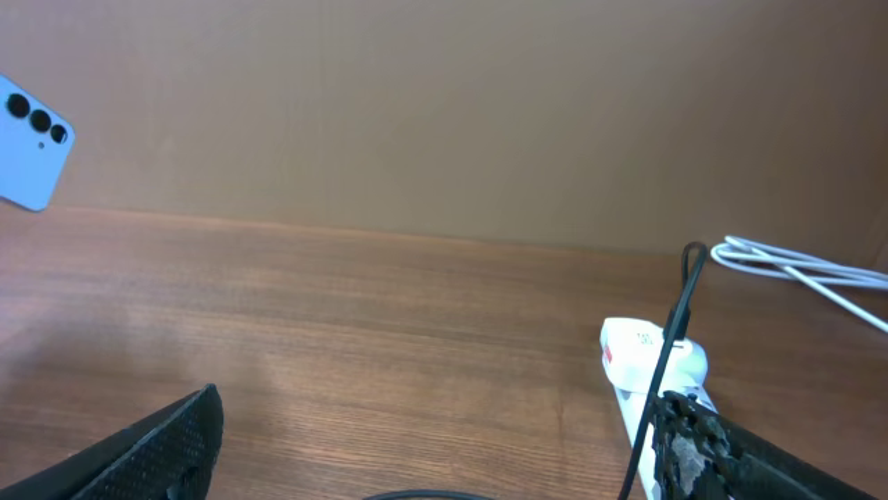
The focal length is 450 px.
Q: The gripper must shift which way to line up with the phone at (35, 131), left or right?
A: Left, that's it.
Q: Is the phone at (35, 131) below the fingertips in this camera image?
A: No.
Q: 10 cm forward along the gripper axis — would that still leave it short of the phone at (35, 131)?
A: yes
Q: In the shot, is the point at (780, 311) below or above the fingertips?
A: The point at (780, 311) appears above the fingertips in the shot.
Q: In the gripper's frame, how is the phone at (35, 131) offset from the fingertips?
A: You'd move 26.5 cm left, 2.0 cm up and 22.2 cm forward.
